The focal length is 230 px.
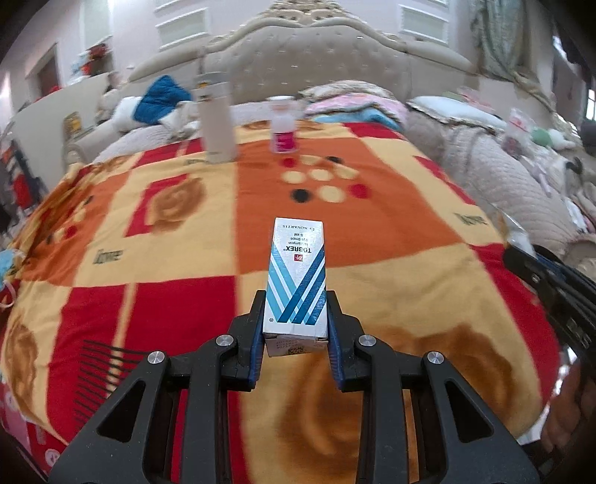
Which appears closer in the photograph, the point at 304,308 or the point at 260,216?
the point at 304,308

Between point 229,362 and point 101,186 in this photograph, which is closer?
point 229,362

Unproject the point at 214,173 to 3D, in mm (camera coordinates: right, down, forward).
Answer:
(-139, -122, 367)

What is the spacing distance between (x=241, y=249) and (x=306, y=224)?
126 mm

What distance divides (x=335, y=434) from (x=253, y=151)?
1.467 feet

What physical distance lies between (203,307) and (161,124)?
1.53 meters

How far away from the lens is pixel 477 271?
0.607ft

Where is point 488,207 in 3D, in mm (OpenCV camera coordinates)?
(857, -161, 730)

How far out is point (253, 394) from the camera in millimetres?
136

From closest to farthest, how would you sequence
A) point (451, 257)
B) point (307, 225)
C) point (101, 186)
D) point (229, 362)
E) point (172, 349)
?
point (229, 362) → point (307, 225) → point (172, 349) → point (451, 257) → point (101, 186)

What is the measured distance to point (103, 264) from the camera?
23.4 centimetres

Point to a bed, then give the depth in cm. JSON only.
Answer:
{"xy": [373, 242], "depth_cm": 23.4}

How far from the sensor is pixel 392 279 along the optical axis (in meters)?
0.20

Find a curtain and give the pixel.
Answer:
(495, 37)

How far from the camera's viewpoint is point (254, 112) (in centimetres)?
107.8

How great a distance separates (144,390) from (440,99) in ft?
6.18

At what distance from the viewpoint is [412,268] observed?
0.20m

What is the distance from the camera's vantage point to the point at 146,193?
1.130ft

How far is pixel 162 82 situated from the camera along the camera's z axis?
119.7 centimetres
